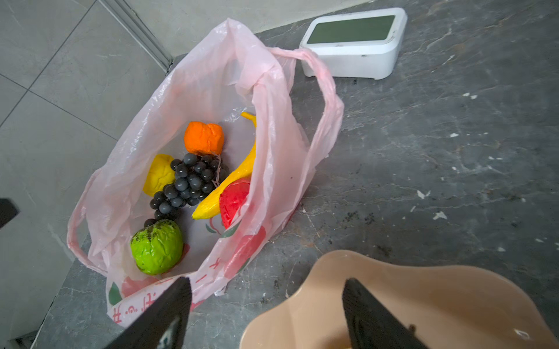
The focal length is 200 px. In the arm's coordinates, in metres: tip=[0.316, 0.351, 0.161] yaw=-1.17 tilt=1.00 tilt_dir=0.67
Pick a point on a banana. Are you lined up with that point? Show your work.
Banana: at (206, 210)
Where the gripper would land if lowered straight down: (307, 284)
Gap right in the image ~ -0.135 m
Gap up in the image ~ 0.088 m
Image right, in the arm's axes = (cos(yaw), sin(yaw)) = (cos(-1.17), sin(-1.17)) = (0.390, -0.921)
Image up, in the arm's axes = (-sin(yaw), cos(yaw)) = (0.921, 0.390)
Move = gap right * image right + gap up * image up = -0.135 * (0.390, -0.921) + 0.088 * (0.921, 0.390) = (0.028, 0.159) m
Goal = tip + move = (0.316, 0.351) + (0.028, 0.159) = (0.344, 0.510) m
Length of the move = sqrt(0.028**2 + 0.159**2) = 0.161 m
Lined up (within 0.02 m)? 0.161 >= 0.02, so no
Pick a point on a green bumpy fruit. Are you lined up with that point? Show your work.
Green bumpy fruit: at (156, 244)
Where the gripper would land if lowered straight down: (307, 284)
Gap right in the image ~ -0.198 m
Gap up in the image ~ 0.047 m
Image right, in the arm's axes = (cos(yaw), sin(yaw)) = (cos(-1.17), sin(-1.17)) = (0.390, -0.921)
Image up, in the arm's axes = (-sin(yaw), cos(yaw)) = (0.921, 0.390)
Move = gap right * image right + gap up * image up = -0.198 * (0.390, -0.921) + 0.047 * (0.921, 0.390) = (-0.034, 0.201) m
Goal = tip + move = (0.316, 0.351) + (-0.034, 0.201) = (0.282, 0.552) m
Length of the move = sqrt((-0.034)**2 + 0.201**2) = 0.204 m
Lined up (within 0.02 m)? 0.204 >= 0.02, so no
